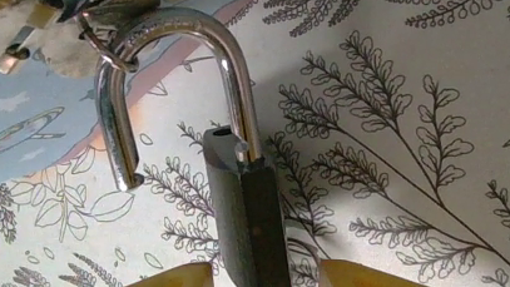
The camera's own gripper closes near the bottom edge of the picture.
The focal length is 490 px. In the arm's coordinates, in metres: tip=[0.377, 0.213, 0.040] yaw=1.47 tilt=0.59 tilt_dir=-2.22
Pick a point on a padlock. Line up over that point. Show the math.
Padlock: at (247, 224)
Spot straight below the gripper: (269, 282)
Gap right in the image ≈ -0.003 m
Gap up in the image ≈ 0.013 m
Image right, in the arm's axes = (cos(yaw), sin(yaw)) = (cos(1.47), sin(1.47)) = (0.101, 0.995)
Image up, in the arm's axes = (-sin(yaw), cos(yaw)) = (-0.995, 0.101)
Move = gap right × image right + gap up × image up = -0.003 × (0.101, 0.995) + 0.013 × (-0.995, 0.101) = (-0.013, -0.002) m
New position = tip + move = (0.377, 0.213) + (-0.013, -0.002) = (0.364, 0.211) m
Length of the move = √((-0.013)² + (-0.002)²) = 0.013 m
Already lined up (within 0.02 m)? 0.013 < 0.02, so yes
